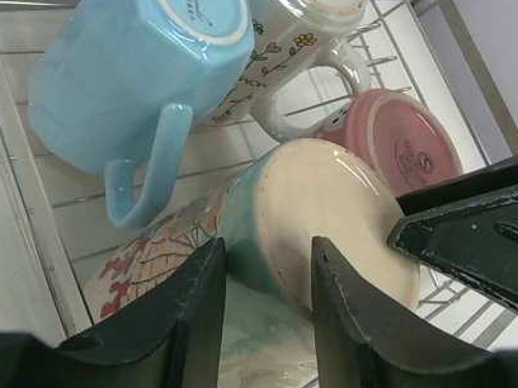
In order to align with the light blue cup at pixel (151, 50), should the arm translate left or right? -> The light blue cup at pixel (151, 50)? left.
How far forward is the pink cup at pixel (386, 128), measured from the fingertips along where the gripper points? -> About 3.9in, forward only.
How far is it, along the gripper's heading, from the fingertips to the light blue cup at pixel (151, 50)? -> The light blue cup at pixel (151, 50) is 3.1in ahead.
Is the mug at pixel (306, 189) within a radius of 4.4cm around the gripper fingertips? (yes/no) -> yes
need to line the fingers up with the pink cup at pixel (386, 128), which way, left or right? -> That's right.
